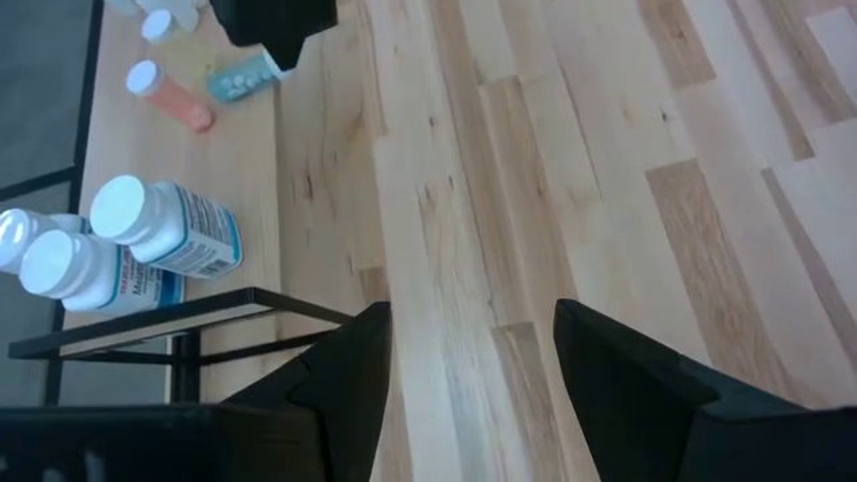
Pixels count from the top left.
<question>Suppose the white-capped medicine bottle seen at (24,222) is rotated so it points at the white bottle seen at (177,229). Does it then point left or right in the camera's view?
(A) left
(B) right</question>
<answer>B</answer>
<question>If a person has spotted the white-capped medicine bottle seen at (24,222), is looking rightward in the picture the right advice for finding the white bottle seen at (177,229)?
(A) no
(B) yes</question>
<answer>B</answer>
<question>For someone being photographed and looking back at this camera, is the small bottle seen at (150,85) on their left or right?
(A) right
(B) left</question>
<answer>A</answer>
